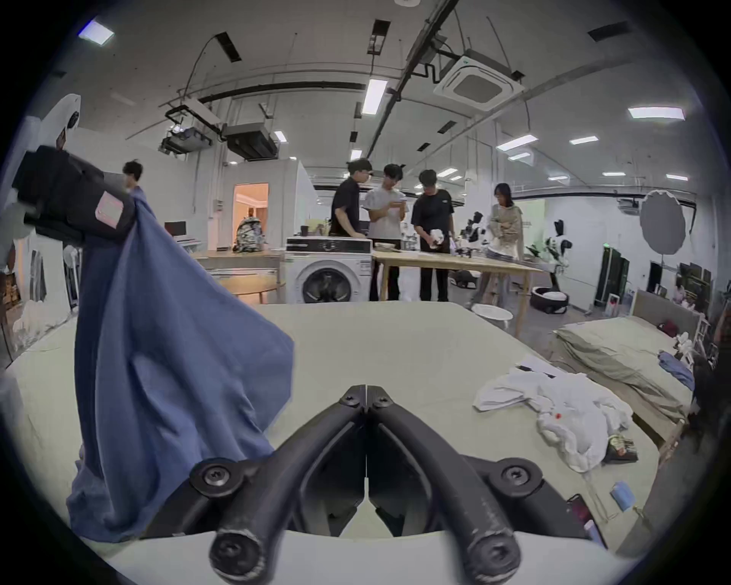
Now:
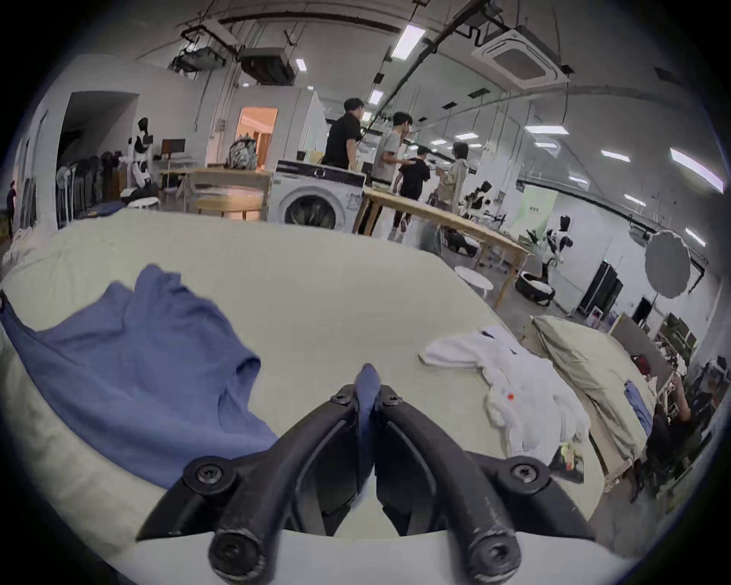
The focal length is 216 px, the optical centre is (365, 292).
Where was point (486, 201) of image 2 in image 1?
[481, 231]
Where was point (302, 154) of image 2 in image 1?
[305, 228]
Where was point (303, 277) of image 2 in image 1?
[348, 357]
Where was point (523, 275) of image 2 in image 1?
[535, 291]
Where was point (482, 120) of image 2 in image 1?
[457, 152]
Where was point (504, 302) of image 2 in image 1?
[523, 323]
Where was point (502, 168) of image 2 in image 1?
[487, 193]
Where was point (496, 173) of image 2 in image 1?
[483, 200]
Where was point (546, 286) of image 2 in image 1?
[559, 293]
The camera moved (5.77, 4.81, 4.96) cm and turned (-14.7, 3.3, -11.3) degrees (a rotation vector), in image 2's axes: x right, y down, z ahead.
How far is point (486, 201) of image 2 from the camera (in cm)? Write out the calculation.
In image 1: (481, 231)
Lens distortion: too large to triangulate
Estimated depth: about 342.1 cm
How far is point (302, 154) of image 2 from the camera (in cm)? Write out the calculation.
In image 1: (305, 228)
Lens distortion: too large to triangulate
Estimated depth: about 149.2 cm
